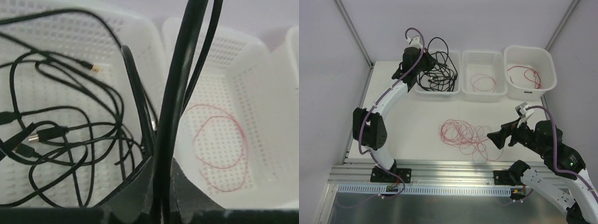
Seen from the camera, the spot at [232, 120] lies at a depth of 22 inches.
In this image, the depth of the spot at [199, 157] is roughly 19 inches.
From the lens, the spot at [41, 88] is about 16 inches away.
